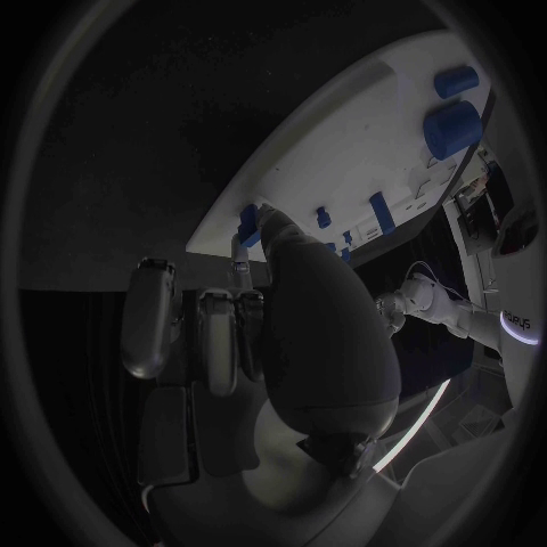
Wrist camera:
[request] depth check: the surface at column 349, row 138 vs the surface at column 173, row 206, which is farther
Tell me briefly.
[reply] Probably the surface at column 173, row 206.
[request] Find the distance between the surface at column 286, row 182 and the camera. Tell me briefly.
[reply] That's 0.103 meters.
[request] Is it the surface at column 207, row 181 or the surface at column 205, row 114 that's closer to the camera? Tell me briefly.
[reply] That would be the surface at column 205, row 114.
